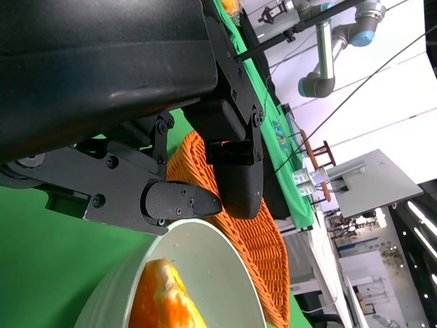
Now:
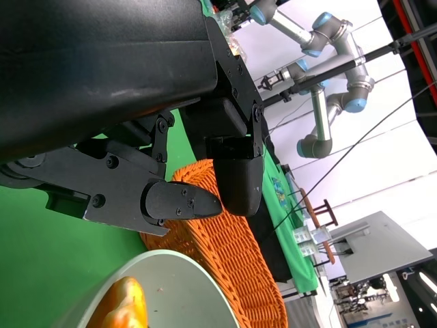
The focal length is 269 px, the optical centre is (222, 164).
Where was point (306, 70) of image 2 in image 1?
[312, 0]
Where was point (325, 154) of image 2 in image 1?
[327, 93]
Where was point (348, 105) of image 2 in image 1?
[355, 38]
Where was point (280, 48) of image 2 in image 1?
out of view
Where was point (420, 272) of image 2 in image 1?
[408, 202]
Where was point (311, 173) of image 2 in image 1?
[312, 111]
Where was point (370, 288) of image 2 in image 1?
[361, 217]
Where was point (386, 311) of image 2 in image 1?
[373, 236]
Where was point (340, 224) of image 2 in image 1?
[338, 163]
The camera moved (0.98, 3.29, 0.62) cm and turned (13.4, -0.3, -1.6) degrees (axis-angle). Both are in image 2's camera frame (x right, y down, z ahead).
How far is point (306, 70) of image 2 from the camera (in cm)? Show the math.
Same point in image 1: (312, 0)
Lens distortion: small
With the camera's turn undone = (312, 0) rotated by (-13.4, 0.3, 1.6) degrees = (308, 79)
Disparity in y = 79 - 70 = 9 px, too small to triangulate
Estimated depth ≈ 139.7 cm
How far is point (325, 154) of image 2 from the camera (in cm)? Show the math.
Same point in image 1: (327, 93)
Lens distortion: small
With the camera's turn undone = (327, 93) rotated by (-13.4, 0.3, 1.6) degrees = (326, 160)
Disparity in y = 160 - 154 = 6 px, too small to triangulate
Estimated depth ≈ 146.3 cm
